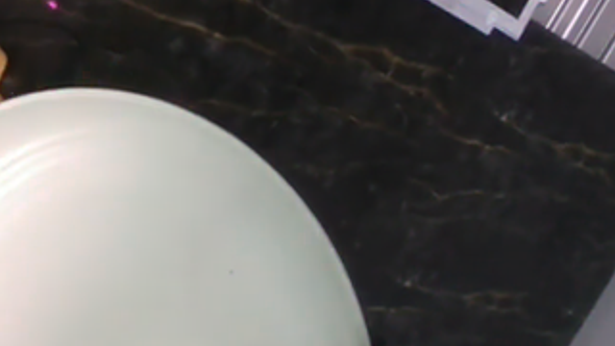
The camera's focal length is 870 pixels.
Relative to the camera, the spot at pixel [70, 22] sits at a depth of 42.3 centimetres.
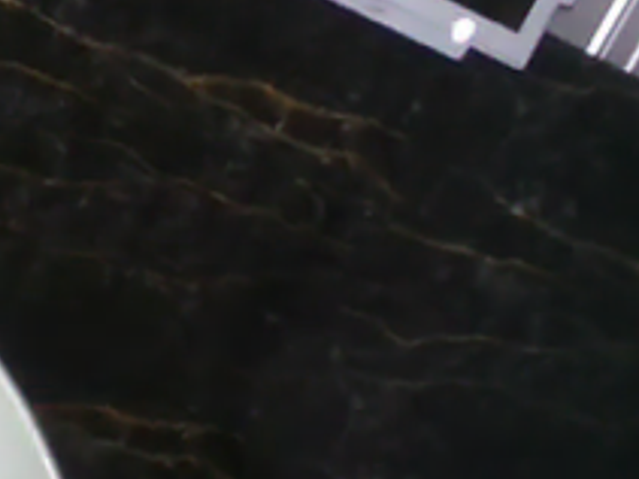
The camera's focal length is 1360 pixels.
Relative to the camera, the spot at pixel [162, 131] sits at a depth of 52.0 centimetres.
